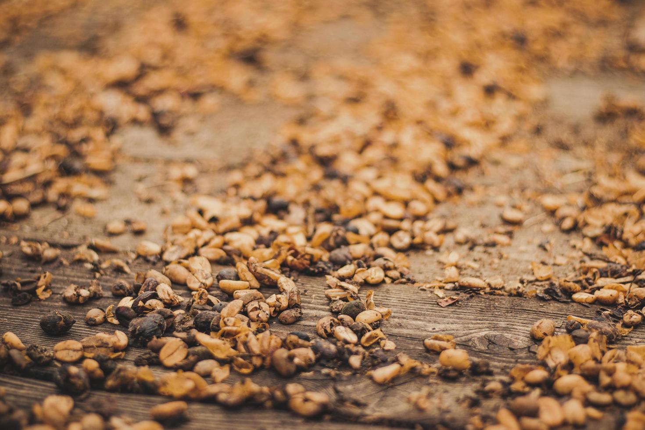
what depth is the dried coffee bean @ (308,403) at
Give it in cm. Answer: I'd say 14.7 cm.
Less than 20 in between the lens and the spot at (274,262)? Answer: yes
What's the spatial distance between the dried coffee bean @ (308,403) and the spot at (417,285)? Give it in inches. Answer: Approximately 2.7 in.
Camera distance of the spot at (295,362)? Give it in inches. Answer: Its depth is about 6.2 in.
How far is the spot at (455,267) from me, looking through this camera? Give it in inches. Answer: Its depth is about 7.9 in.
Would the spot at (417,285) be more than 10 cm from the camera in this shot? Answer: yes
